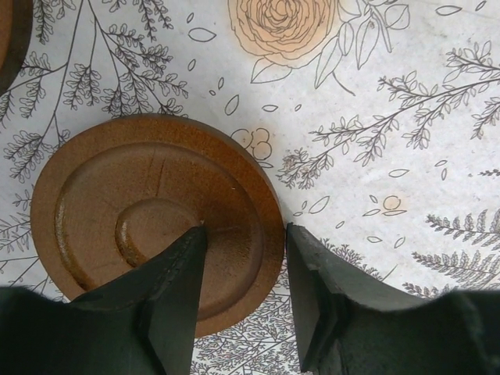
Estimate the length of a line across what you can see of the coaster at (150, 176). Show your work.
True size ≈ 10.8 cm
Edges: (37, 181), (282, 254)
Apparent size = sqrt((282 - 37)^2 + (254 - 181)^2) = 256 px
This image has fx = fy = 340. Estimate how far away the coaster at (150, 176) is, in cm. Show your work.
Depth = focal length * true size / apparent size = 340 * 10.8 / 256 = 14.3 cm
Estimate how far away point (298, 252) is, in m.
0.11
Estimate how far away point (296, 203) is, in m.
0.15
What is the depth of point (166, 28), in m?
0.12
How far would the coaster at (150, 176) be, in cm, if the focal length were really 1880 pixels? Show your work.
Depth = focal length * true size / apparent size = 1880 * 10.8 / 256 = 79.3 cm
